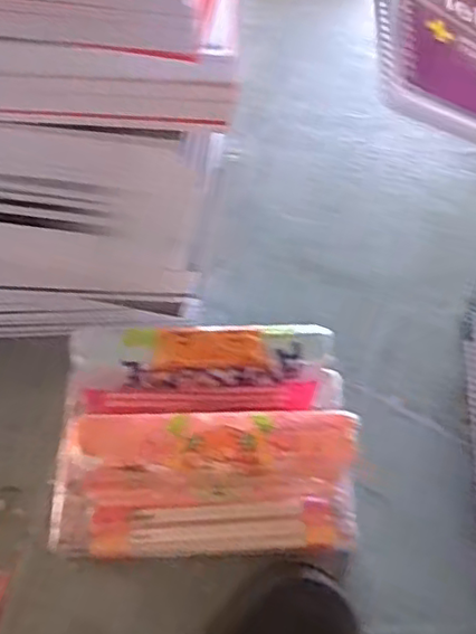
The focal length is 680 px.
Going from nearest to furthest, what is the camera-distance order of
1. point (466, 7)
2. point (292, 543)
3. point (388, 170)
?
point (466, 7)
point (292, 543)
point (388, 170)

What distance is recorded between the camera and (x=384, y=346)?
21.35 inches

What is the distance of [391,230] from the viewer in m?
0.615

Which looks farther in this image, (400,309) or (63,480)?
(400,309)

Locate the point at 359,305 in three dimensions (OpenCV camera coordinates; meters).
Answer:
(0.100, -0.011, 0.563)

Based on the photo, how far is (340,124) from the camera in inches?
27.37

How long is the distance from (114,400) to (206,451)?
0.086 metres

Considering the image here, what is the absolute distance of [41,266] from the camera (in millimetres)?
520

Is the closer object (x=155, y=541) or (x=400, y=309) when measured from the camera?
(x=155, y=541)

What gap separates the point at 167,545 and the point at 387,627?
0.472 ft

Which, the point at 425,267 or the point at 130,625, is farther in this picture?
the point at 425,267

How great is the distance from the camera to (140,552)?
44.5 cm

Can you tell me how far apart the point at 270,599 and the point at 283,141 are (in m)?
0.419

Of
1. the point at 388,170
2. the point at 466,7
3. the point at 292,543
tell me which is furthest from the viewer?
the point at 388,170

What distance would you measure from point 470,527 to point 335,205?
0.978ft

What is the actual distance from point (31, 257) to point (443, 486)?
13.25 inches

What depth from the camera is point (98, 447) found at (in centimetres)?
37.3

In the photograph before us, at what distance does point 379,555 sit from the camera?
468 millimetres

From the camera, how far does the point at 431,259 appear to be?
1.931 ft

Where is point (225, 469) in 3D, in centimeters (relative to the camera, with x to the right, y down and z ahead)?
(-0.6, 7.8, 37.5)

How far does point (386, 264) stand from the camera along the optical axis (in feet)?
1.929

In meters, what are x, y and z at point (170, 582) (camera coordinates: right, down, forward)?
(-0.043, 0.169, 0.478)

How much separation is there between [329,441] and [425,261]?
267 millimetres
